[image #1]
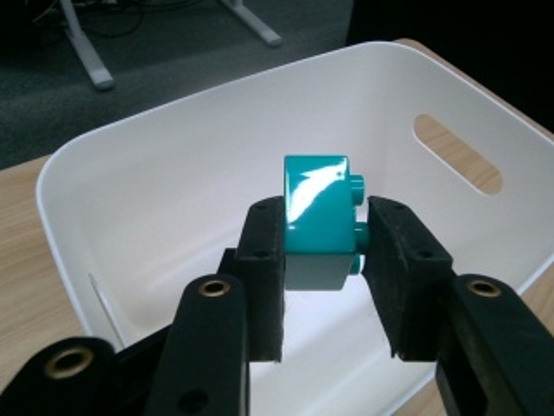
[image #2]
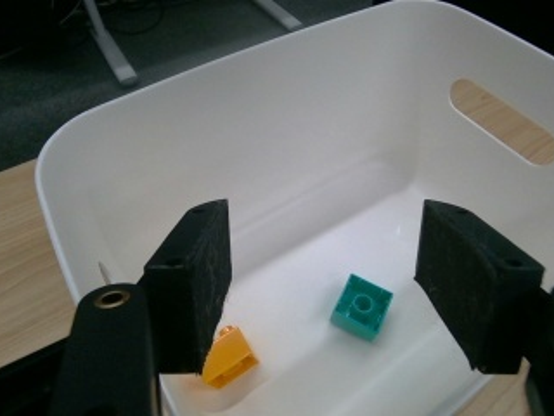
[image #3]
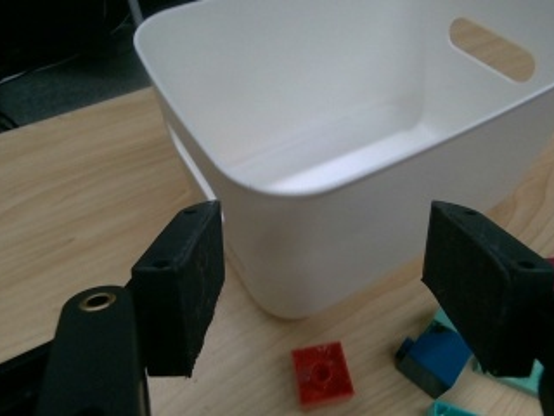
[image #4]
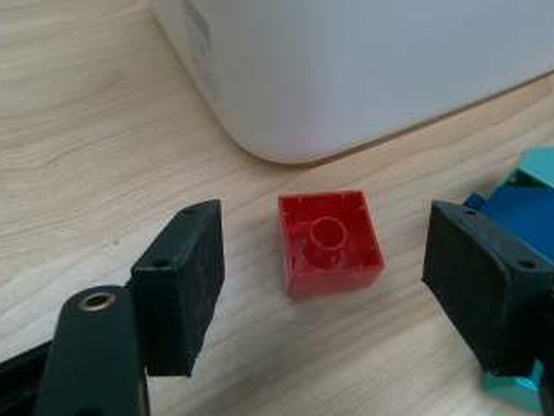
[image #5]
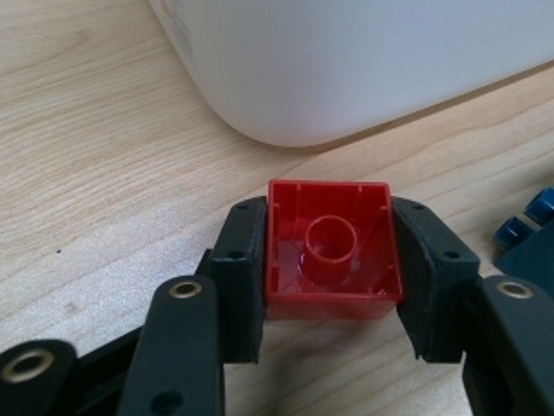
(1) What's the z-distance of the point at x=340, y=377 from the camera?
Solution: 9.6 centimeters
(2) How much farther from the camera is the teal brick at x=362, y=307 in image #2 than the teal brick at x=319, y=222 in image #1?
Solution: 15.2 centimeters
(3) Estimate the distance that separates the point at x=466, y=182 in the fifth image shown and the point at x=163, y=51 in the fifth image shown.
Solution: 12.9 centimeters
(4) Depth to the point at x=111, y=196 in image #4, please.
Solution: 15.8 centimeters
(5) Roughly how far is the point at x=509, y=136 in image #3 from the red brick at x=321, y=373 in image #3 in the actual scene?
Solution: 17.3 centimeters
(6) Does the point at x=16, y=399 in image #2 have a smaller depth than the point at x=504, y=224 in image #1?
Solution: yes
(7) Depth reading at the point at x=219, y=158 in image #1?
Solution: 25.9 centimeters
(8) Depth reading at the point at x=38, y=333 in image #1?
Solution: 27.3 centimeters
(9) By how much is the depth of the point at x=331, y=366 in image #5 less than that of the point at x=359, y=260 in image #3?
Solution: 12.5 centimeters
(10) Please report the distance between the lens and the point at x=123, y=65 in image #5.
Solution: 15.1 centimeters
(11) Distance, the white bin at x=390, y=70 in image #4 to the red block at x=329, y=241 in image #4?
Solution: 6.5 centimeters
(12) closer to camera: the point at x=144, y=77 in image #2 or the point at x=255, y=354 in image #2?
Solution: the point at x=255, y=354 in image #2
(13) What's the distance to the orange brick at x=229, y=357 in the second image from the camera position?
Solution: 22.2 centimeters
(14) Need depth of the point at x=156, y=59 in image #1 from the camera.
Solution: 156.9 centimeters
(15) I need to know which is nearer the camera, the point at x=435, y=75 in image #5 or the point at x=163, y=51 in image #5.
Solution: the point at x=435, y=75 in image #5
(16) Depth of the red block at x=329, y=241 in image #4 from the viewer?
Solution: 13.8 centimeters
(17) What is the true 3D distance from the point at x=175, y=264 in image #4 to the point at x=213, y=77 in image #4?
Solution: 9.0 centimeters
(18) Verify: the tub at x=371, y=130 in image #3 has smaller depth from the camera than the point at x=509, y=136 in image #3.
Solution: no
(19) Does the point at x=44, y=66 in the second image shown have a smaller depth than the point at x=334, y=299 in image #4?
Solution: no
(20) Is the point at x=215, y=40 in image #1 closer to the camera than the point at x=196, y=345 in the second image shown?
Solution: no
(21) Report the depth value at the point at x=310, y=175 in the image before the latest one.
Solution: 16.9 centimeters
